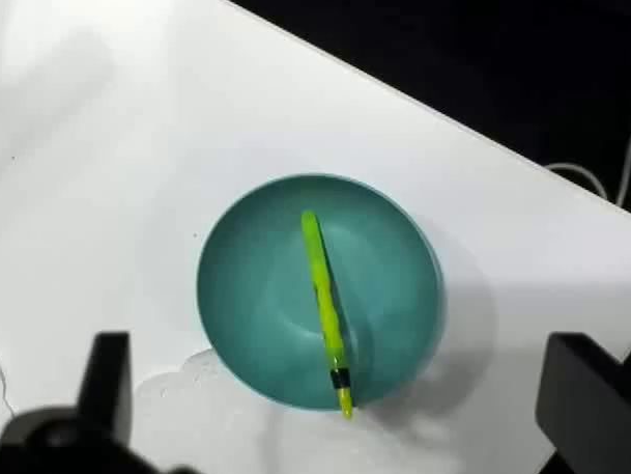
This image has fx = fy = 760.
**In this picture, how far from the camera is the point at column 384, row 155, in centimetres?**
approximately 58.6 centimetres

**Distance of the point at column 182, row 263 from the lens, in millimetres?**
approximately 612 millimetres

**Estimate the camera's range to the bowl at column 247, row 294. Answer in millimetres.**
approximately 604 millimetres

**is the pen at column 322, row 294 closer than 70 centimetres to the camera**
yes

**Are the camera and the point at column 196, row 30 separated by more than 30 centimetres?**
yes

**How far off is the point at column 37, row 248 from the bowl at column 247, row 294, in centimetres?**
approximately 18.7 centimetres

